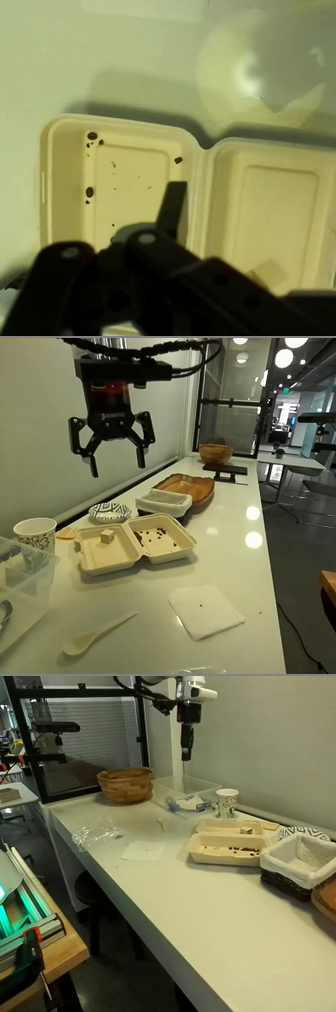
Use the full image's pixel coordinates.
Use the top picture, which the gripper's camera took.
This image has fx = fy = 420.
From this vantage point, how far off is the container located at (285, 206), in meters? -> 0.432
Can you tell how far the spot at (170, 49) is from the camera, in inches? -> 16.3
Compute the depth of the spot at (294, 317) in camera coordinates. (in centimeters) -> 7.6
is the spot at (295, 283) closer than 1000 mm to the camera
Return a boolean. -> True
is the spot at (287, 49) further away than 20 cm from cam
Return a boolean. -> True
